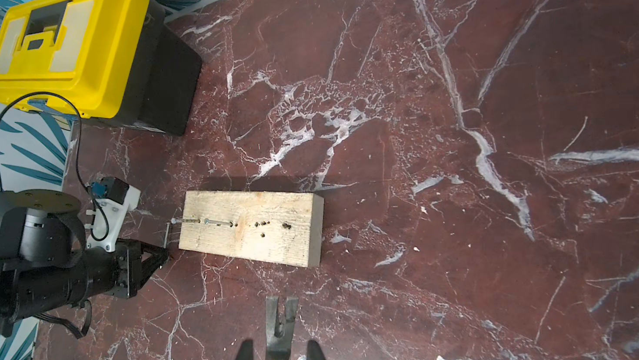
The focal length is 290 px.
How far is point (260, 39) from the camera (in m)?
0.472
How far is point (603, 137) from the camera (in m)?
0.262
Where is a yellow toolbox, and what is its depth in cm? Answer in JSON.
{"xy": [86, 45], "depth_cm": 36.4}
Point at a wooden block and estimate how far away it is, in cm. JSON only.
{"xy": [274, 231], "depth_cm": 35.3}
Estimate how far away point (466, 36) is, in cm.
32.9
